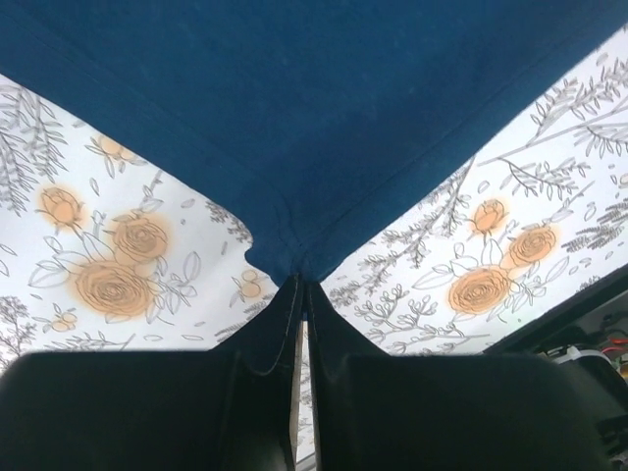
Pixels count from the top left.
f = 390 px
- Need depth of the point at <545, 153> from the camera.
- 191 mm
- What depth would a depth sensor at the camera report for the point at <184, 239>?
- 203 mm
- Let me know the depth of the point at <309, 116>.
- 163 mm
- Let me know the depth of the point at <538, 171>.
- 196 mm
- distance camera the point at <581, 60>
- 164 mm
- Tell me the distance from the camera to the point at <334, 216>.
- 186 mm
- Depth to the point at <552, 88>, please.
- 172 mm
